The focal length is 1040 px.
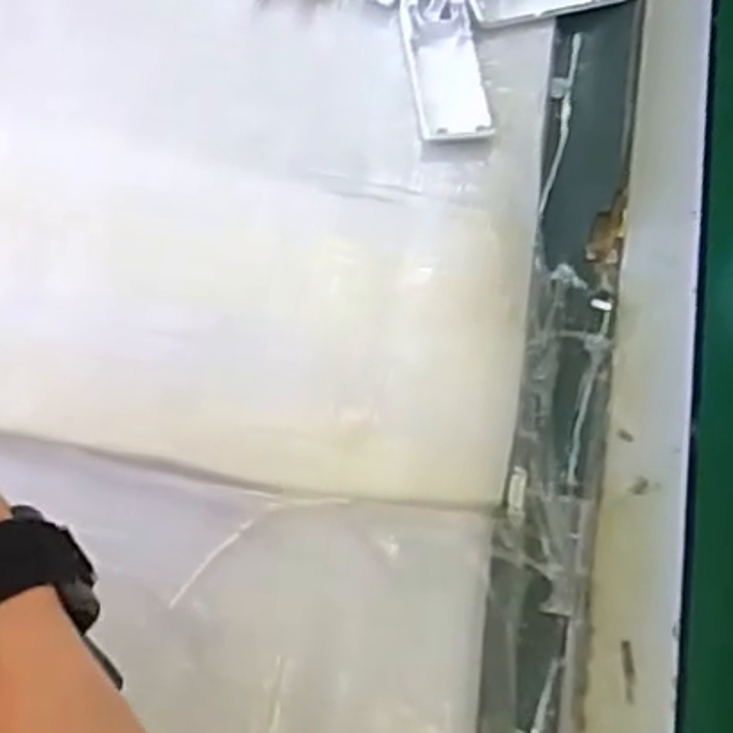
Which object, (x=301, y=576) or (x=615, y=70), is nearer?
(x=301, y=576)

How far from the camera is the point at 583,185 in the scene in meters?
0.593

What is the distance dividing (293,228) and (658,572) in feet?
0.814

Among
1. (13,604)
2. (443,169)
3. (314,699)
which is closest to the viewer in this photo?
(13,604)

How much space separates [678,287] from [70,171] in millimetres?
338

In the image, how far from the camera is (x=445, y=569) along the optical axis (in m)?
0.500

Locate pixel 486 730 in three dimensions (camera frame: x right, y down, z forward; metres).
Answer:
(0.051, 0.156, 0.478)

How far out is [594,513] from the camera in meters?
0.526

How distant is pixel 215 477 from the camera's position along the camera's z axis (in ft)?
1.628

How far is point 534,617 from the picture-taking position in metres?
0.501

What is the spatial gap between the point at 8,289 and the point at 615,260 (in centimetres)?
32.8

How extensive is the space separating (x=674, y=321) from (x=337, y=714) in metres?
0.265

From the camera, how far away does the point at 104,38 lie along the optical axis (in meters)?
0.595

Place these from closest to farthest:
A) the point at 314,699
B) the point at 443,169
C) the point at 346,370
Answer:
the point at 314,699 → the point at 346,370 → the point at 443,169

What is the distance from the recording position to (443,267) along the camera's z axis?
55.4 cm

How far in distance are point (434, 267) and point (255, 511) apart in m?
0.160

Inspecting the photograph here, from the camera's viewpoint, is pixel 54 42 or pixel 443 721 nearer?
pixel 443 721

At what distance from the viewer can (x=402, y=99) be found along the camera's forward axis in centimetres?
59.4

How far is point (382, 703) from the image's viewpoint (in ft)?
1.558

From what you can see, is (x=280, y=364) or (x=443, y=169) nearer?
(x=280, y=364)

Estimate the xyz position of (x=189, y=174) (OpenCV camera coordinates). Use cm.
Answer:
(-9.9, -10.7, 56.7)

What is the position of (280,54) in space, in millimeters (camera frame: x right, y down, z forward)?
(-51, -186, 604)

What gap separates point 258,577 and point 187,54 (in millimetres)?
309
